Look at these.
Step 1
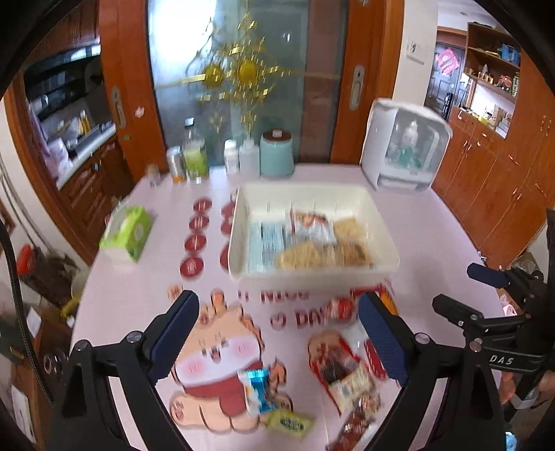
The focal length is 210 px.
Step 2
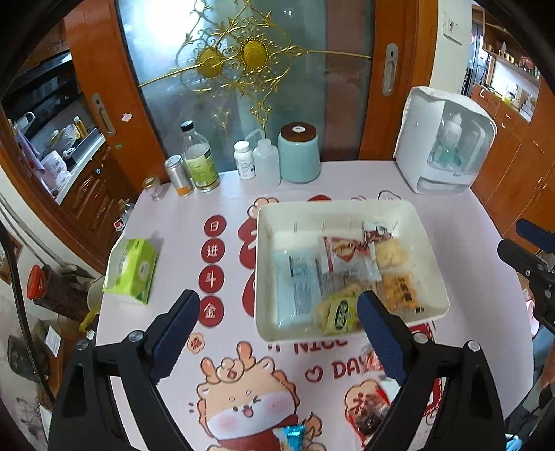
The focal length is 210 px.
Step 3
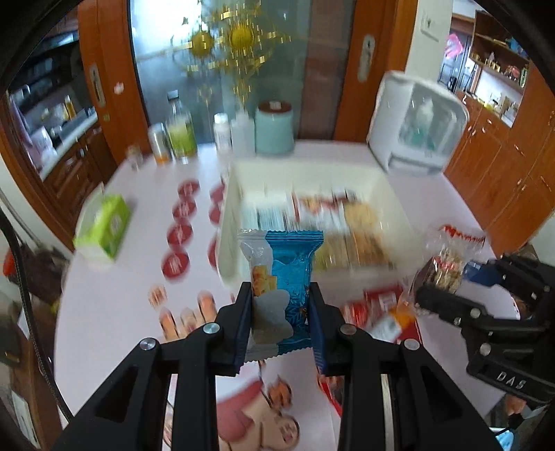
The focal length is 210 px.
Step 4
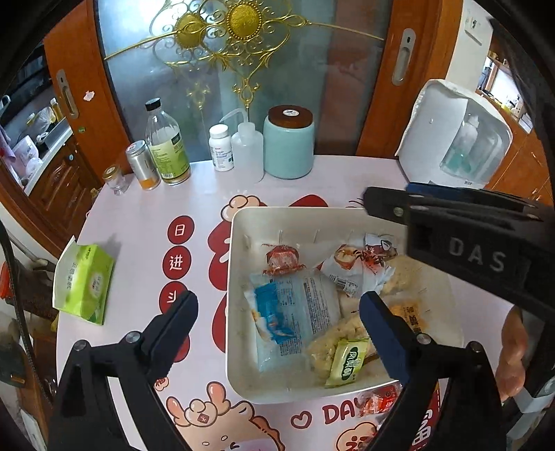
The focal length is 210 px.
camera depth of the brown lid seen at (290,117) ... 35 cm
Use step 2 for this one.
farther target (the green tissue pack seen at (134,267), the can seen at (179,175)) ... the can
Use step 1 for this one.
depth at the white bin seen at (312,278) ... 35 cm
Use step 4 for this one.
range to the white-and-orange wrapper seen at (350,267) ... 28 cm
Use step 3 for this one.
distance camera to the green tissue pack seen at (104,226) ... 32 cm
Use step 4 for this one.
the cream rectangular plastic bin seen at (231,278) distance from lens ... 24 cm
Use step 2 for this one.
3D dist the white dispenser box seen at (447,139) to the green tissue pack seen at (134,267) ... 77 cm
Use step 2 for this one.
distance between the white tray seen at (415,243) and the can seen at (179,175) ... 57 cm
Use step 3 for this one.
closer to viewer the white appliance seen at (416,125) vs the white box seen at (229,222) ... the white box
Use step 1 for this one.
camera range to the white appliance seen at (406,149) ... 53 cm
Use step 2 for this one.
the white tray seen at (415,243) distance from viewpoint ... 36 cm
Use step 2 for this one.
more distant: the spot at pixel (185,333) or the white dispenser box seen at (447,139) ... the white dispenser box seen at (447,139)
